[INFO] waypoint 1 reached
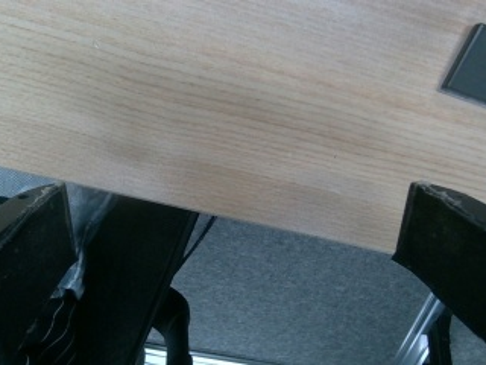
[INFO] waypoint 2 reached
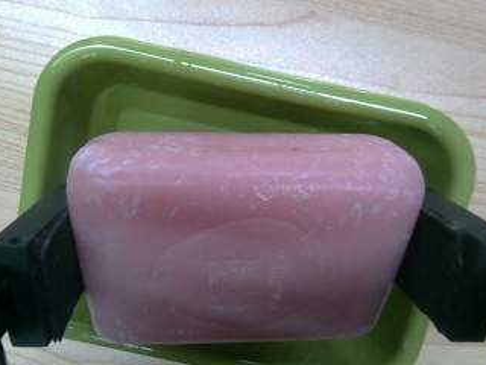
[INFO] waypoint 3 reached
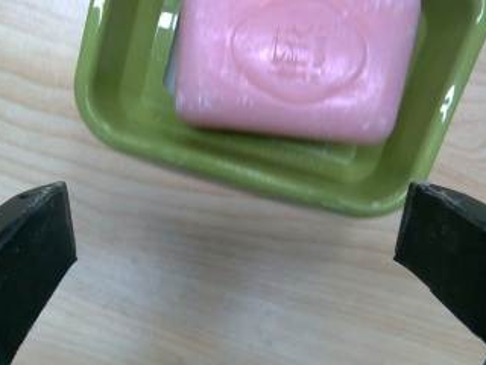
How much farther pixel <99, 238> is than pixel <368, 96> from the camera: 4.8cm.
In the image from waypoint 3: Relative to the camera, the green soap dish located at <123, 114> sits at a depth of 12.4cm.
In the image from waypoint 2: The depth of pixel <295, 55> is 12.5cm.
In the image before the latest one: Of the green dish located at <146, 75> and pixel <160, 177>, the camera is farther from the green dish located at <146, 75>.
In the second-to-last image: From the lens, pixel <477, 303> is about 6.8cm away.
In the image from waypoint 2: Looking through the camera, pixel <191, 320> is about 7.4cm away.
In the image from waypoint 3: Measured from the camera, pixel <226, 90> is 10.2cm away.
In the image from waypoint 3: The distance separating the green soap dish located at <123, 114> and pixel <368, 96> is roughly 8.7cm.
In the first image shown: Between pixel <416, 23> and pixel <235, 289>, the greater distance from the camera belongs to pixel <235, 289>.
